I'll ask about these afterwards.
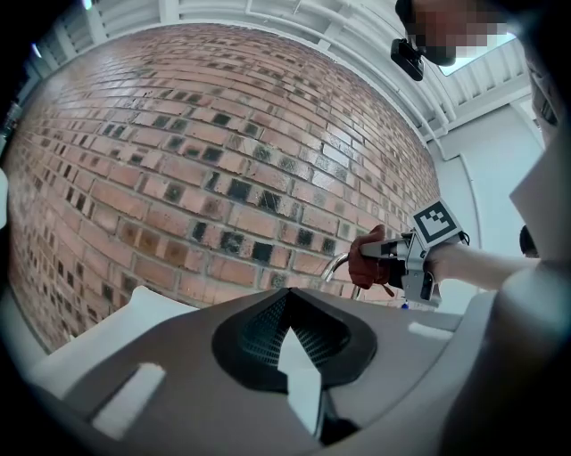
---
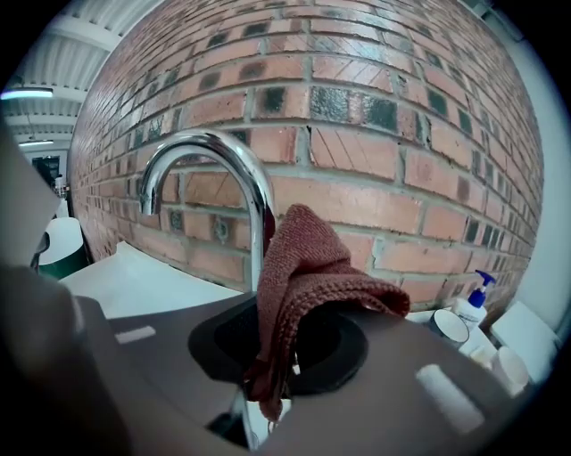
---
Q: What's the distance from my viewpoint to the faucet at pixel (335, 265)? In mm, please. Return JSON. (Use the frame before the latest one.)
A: {"answer_mm": 265}
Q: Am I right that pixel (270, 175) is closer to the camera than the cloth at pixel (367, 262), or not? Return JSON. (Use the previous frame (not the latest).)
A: {"answer": false}
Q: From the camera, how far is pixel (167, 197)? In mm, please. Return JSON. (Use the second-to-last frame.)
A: {"answer_mm": 247}
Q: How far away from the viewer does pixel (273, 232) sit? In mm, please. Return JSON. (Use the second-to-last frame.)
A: {"answer_mm": 322}
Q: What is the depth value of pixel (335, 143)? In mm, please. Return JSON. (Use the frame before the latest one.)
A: {"answer_mm": 423}
